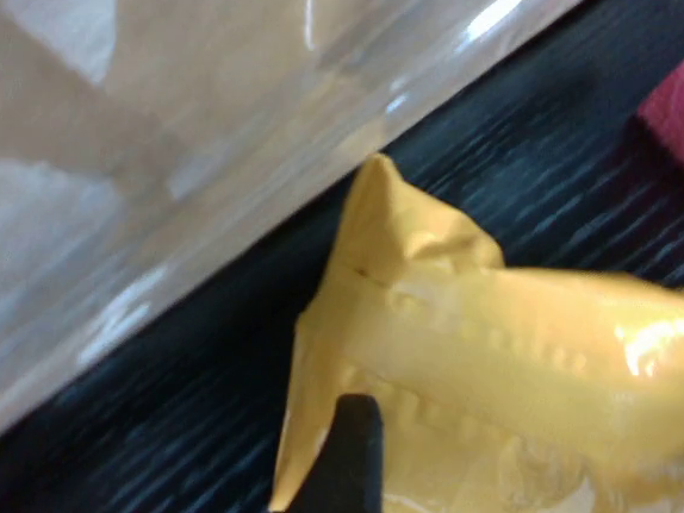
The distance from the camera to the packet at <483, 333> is 13.6 centimeters.
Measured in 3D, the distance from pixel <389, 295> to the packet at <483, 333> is 1.9 centimeters.
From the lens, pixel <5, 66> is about 13.9 centimeters away.
